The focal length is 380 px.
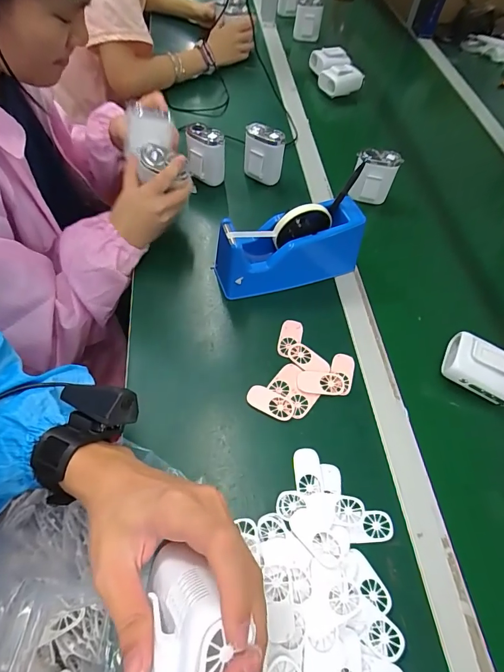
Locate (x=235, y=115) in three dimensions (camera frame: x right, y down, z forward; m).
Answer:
(-0.038, -0.524, 0.913)

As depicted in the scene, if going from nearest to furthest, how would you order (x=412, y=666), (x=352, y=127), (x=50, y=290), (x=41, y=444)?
(x=41, y=444), (x=412, y=666), (x=50, y=290), (x=352, y=127)

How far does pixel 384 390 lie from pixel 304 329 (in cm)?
13.0

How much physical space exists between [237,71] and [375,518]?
0.958 m

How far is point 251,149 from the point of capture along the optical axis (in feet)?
2.126

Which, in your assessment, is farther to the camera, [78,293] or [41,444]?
[78,293]

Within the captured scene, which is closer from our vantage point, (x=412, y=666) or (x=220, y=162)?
(x=412, y=666)

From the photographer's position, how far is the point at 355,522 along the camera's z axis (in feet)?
1.297

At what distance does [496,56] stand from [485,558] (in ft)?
4.164

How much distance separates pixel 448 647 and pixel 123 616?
31.7cm

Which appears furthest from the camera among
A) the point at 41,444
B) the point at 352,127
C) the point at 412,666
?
the point at 352,127

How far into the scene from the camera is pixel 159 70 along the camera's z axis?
825 millimetres

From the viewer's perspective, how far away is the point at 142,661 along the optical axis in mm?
190

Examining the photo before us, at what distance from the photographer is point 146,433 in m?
0.438

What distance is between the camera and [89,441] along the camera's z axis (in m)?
0.307

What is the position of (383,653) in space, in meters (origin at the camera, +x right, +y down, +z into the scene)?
(0.116, 0.281, 0.341)

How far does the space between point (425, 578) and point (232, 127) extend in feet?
3.114

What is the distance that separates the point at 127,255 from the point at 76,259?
0.223ft

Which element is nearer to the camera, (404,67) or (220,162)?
(220,162)

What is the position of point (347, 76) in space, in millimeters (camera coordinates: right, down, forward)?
(210, -570, 844)

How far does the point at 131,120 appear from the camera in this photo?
1.947 feet

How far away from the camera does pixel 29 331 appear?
0.509 meters

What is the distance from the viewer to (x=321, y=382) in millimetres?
479
